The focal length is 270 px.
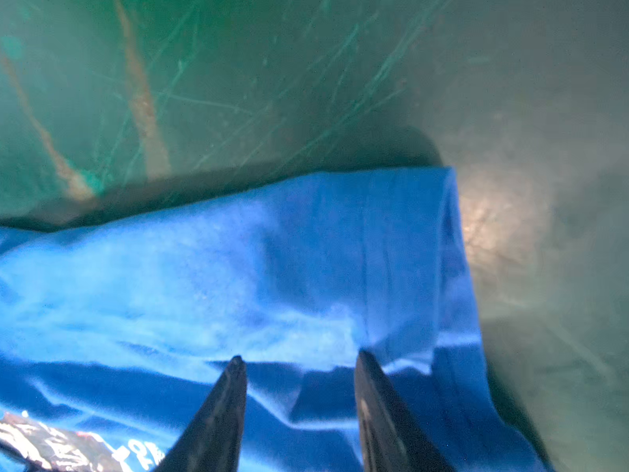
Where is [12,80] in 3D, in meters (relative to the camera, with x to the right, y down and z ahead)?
(-0.105, -0.050, 0.082)

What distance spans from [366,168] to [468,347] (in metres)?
0.066

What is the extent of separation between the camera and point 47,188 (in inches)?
3.91

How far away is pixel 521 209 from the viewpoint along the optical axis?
76 mm

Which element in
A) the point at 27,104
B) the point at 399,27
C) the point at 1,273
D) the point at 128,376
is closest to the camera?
the point at 399,27

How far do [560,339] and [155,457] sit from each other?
239mm

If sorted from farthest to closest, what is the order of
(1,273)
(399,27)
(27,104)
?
(1,273) → (27,104) → (399,27)

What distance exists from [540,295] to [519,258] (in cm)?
1.4

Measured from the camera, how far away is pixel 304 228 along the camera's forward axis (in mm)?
82

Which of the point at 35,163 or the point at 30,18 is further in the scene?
the point at 35,163

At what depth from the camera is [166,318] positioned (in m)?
0.110

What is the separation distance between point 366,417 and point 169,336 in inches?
3.35

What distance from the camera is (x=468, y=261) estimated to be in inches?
3.35

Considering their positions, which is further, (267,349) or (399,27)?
(267,349)

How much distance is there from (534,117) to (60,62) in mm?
136

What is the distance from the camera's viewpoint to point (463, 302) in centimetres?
8.6

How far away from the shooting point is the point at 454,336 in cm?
9.0

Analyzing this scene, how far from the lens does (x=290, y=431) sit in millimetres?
124

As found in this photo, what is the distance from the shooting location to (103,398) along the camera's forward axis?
141 mm

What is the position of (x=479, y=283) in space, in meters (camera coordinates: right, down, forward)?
(0.051, 0.013, 0.088)

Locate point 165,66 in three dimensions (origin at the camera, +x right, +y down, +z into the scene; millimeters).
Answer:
(-44, -47, 73)

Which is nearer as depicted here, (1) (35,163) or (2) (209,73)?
(2) (209,73)

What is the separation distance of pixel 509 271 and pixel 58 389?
0.228 metres
